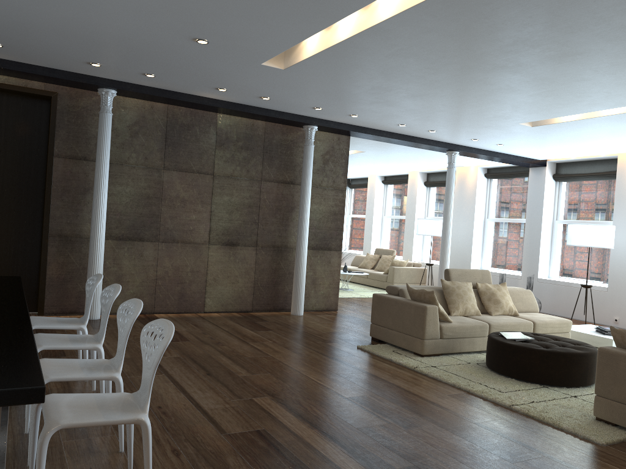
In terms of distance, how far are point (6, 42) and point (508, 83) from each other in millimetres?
5163

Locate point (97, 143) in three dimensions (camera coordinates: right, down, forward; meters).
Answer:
(-2.71, -1.15, 6.82)

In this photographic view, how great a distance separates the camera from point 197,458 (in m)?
3.05

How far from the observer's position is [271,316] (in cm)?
798

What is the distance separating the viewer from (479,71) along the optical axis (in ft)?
17.4

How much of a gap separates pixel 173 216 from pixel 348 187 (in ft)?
33.9

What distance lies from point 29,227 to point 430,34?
213 inches

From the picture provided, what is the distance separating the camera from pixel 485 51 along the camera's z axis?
15.6ft

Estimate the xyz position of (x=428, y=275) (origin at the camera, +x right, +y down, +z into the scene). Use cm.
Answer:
(288, 101, 1354)

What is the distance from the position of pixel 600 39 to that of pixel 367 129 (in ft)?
14.8

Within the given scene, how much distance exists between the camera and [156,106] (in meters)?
7.38

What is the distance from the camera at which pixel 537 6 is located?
3.77 meters

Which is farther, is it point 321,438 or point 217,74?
point 217,74

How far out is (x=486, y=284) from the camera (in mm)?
7184

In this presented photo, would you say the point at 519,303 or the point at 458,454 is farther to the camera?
the point at 519,303

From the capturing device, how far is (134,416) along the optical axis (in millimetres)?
2449

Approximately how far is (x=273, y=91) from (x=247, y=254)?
8.38ft

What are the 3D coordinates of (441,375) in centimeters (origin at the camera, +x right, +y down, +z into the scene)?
(123, 136, 519)

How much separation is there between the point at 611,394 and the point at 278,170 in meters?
5.53

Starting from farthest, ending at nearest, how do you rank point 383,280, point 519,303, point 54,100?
1. point 383,280
2. point 519,303
3. point 54,100

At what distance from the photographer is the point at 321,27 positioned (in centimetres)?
445

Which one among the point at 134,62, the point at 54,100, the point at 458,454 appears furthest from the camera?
the point at 54,100

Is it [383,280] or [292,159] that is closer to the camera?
[292,159]
